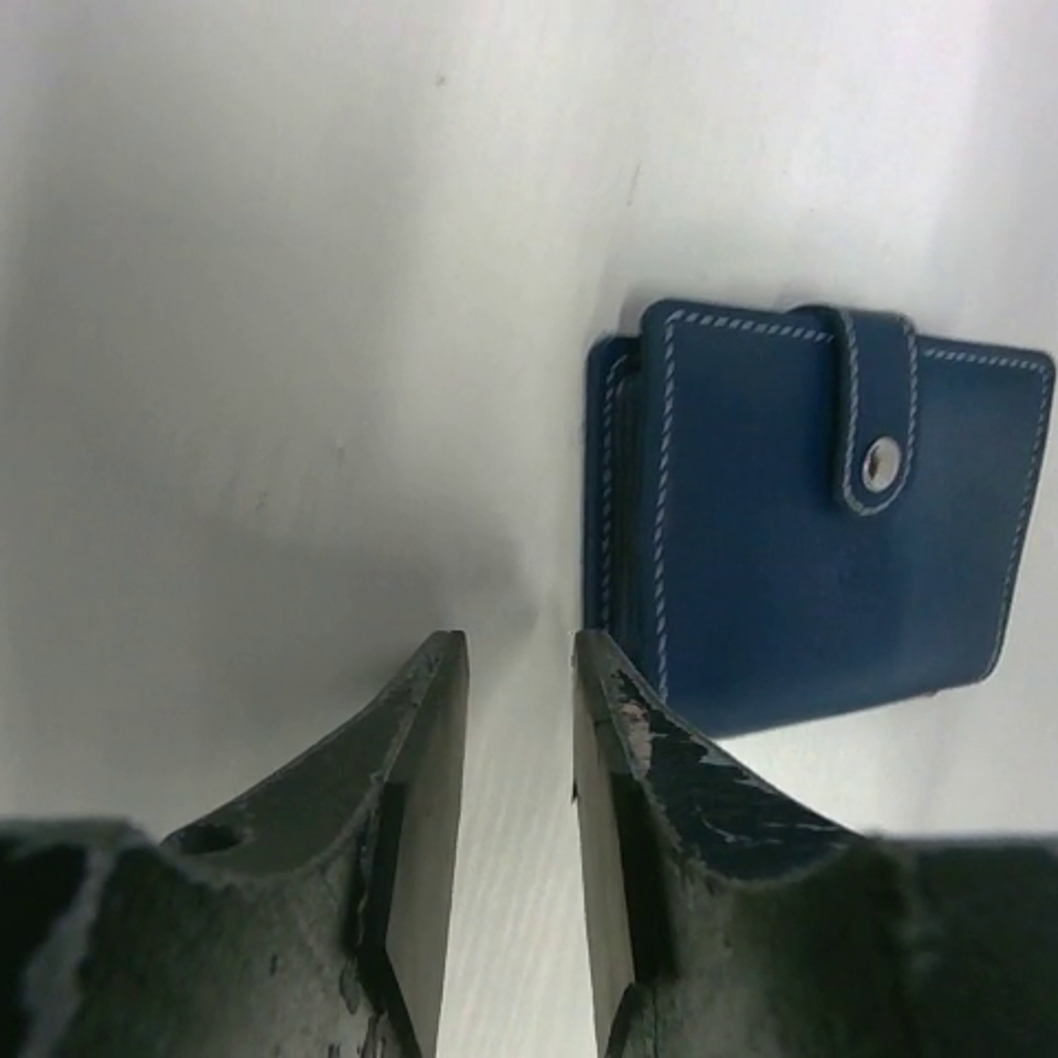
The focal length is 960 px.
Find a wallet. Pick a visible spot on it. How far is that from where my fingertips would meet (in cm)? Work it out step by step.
Where the fingertips would meet: at (514, 651), depth ≈ 14.9 cm
Wallet: at (812, 441), depth ≈ 17.3 cm
Ahead = object depth − fingertip depth = 17.3 − 14.9 = 2.4 cm
Right of the fingertips ≈ 5.4 cm
Down from the fingertips ≈ -3.5 cm
Straight-line distance = √(ahead² + right² + down²) = √(2.4² + 5.4² + (-3.5)²) = 6.9 cm
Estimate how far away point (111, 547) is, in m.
0.124
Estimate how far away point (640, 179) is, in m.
0.164
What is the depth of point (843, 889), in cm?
3.7
